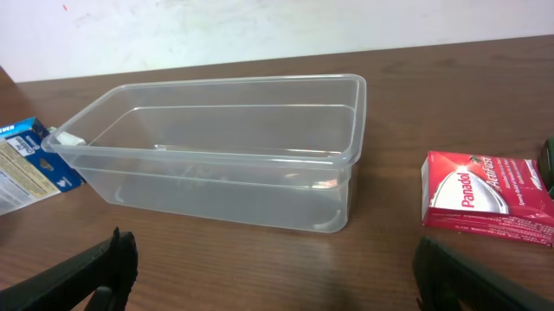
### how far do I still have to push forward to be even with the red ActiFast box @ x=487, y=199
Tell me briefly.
Around 112 millimeters forward.

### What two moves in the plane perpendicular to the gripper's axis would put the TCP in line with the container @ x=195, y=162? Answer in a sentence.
It's 63 millimeters left and 26 millimeters down in the gripper's frame.

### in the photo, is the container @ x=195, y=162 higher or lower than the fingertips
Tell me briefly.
The container @ x=195, y=162 is higher in the photo.

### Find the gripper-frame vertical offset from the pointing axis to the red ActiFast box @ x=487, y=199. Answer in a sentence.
You'd move 51 millimeters down.

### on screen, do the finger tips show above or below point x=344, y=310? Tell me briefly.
In the frame, the finger tips are above point x=344, y=310.

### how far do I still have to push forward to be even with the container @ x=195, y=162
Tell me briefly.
Around 124 millimeters forward.

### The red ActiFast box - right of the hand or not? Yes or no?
yes

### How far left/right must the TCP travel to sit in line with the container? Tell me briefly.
Just about 63 millimeters left.

